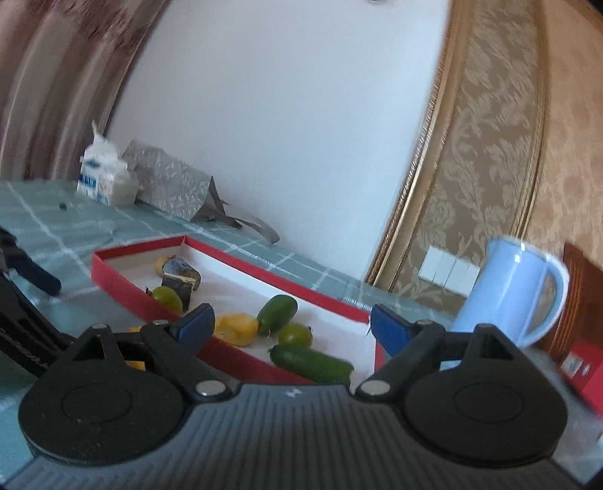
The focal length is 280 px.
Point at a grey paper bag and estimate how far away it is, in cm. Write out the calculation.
Location: (172, 186)
Opposite edges: (188, 220), (212, 176)
Size in pixels = sqrt((212 - 188)^2 + (220 - 176)^2) = 50 px
True size: about 11.1 cm
Depth = focal length * true size / size in pixels = 280 * 11.1 / 50 = 62.2 cm
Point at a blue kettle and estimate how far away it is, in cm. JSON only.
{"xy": [505, 295], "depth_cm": 38.8}
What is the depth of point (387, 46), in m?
0.741
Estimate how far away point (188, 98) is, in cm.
92.7
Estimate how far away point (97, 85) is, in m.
0.857
